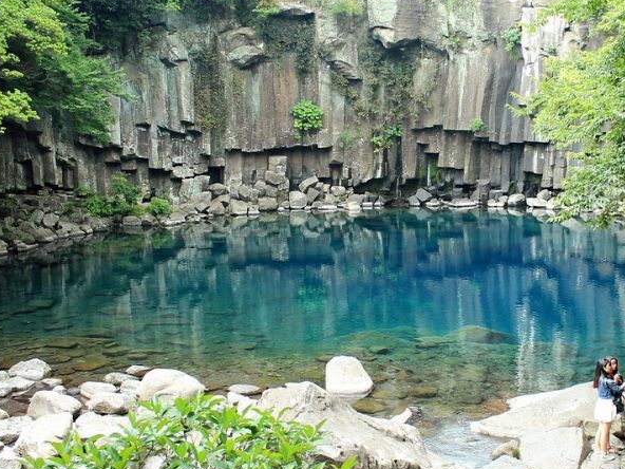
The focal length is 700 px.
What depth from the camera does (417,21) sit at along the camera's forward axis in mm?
46033

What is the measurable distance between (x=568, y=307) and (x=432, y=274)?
7.03m

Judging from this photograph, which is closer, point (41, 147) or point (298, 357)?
point (298, 357)

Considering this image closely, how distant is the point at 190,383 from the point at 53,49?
18.8 metres

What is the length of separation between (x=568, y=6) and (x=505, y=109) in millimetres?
35473

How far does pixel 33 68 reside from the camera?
1187 inches

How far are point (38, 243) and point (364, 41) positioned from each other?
25046 millimetres

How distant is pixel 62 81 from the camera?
103 ft

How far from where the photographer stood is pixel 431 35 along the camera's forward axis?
46.3 meters

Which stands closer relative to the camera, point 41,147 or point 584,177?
point 584,177

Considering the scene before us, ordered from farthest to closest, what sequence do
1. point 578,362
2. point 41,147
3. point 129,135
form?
point 129,135 > point 41,147 > point 578,362

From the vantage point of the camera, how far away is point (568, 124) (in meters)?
12.9

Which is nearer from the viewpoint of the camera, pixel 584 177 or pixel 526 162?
pixel 584 177

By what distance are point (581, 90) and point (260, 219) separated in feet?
109

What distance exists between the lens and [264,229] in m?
39.2

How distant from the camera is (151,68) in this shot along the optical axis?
137ft

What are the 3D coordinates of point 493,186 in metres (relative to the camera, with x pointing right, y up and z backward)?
(13.03, 3.47, -49.62)

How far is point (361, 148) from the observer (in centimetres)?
4838

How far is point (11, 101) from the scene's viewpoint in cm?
2386

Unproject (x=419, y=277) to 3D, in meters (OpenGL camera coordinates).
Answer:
(4.02, -1.60, -25.97)

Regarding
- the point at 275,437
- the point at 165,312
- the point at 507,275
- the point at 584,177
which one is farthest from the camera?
the point at 507,275

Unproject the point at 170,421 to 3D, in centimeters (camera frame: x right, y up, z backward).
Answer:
(-80, -107, -406)

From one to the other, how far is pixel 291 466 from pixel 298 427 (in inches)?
16.1
